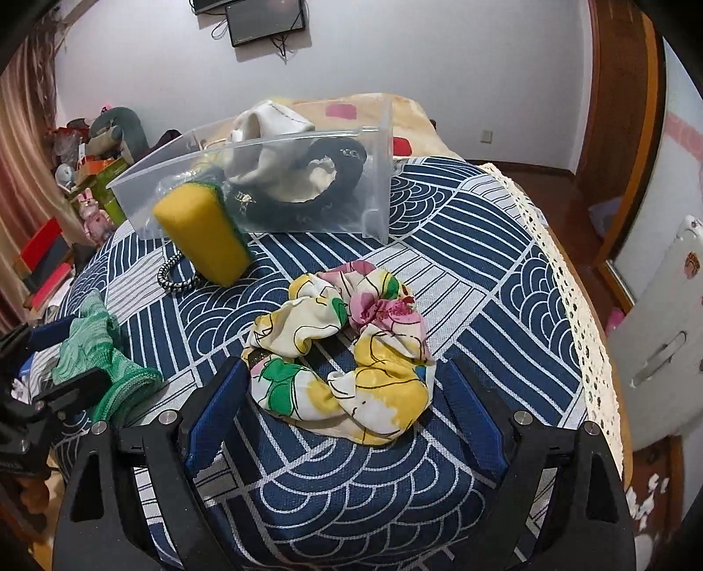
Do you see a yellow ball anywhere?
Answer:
No.
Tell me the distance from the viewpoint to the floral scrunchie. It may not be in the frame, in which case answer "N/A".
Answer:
12.1 cm.
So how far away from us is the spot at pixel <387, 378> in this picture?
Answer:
9.4 cm.
